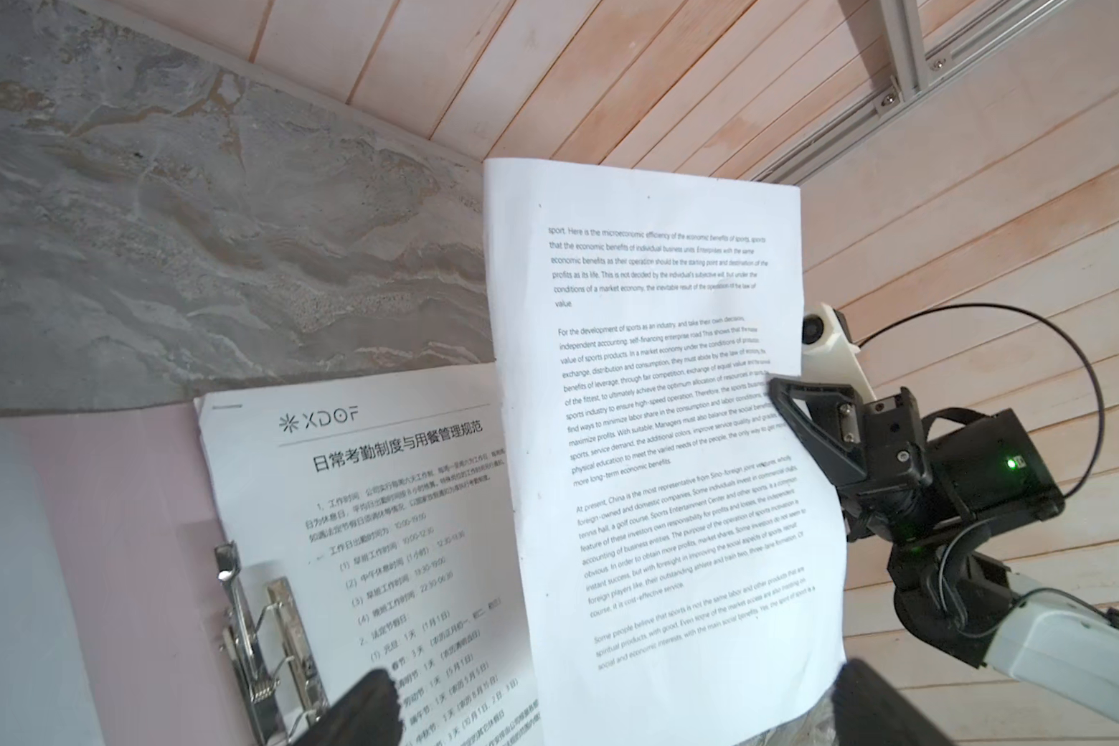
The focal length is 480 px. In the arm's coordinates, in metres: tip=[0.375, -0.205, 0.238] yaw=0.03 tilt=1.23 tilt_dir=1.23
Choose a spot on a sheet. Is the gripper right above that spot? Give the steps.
Sheet: pixel (679, 526)
Spot straight below the gripper: (266, 744)
Error right in the picture ≈ 0.123 m
Error up in the picture ≈ 0.089 m
Picture right, in the arm's axes = (cos(yaw), sin(yaw)) = (cos(0.03), sin(0.03)) = (1.000, 0.030)
Picture up, in the arm's axes = (-sin(yaw), cos(yaw)) = (-0.030, 1.000)
Move = error right × picture right + error up × picture up = 0.123 × (1.000, 0.030) + 0.089 × (-0.030, 1.000) = (0.120, 0.093) m
Goal = tip + move = (0.375, -0.205) + (0.120, 0.093) = (0.495, -0.112) m
Distance to move = √(0.120² + 0.093²) = 0.152 m
Lined up (within 0.02 m)? 0.152 ≥ 0.02, so no
